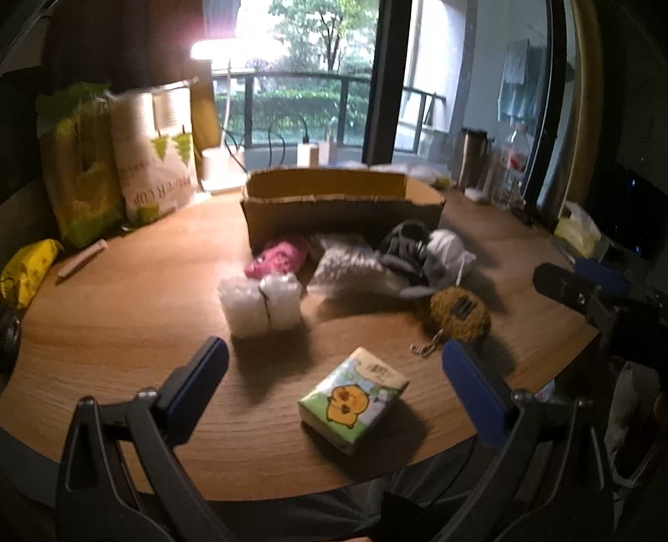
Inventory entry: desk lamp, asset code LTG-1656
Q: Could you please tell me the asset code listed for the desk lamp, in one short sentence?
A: The asset code listed is LTG-1656.
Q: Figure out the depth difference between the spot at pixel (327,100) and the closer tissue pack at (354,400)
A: approximately 473 millimetres
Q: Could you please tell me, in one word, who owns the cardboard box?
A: Unknown
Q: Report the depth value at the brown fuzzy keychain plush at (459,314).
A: approximately 209 millimetres
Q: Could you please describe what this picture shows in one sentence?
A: Two dark gripper arms reach over a wooden table holding a small printed packet, a cardboard box and assorted small items, with a window behind.
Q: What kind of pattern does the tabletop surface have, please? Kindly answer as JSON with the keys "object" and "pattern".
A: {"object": "tabletop", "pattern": "wood grain"}
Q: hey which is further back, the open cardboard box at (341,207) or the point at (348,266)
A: the open cardboard box
